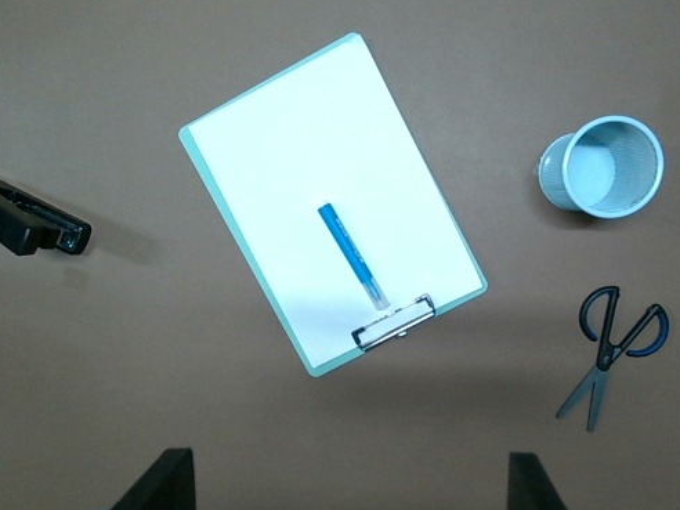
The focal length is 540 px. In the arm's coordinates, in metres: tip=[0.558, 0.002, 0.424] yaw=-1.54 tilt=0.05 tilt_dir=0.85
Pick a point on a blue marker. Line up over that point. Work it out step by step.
Blue marker: at (325, 210)
Going straight down, the gripper lands at: (393, 295)
Gap right in the image ≈ -0.071 m
Gap up in the image ≈ 0.093 m
Image right, in the arm's axes = (cos(yaw), sin(yaw)) = (cos(-1.54), sin(-1.54)) = (0.031, -1.000)
Image up, in the arm's axes = (-sin(yaw), cos(yaw)) = (1.000, 0.031)
Move = gap right * image right + gap up * image up = -0.071 * (0.031, -1.000) + 0.093 * (1.000, 0.031) = (0.091, 0.074) m
Goal = tip + move = (0.558, 0.002) + (0.091, 0.074) = (0.649, 0.076) m
Length of the move = sqrt(0.091^2 + 0.074^2) = 0.117 m
Lined up before the move (within 0.02 m)? 0.117 >= 0.02, so no
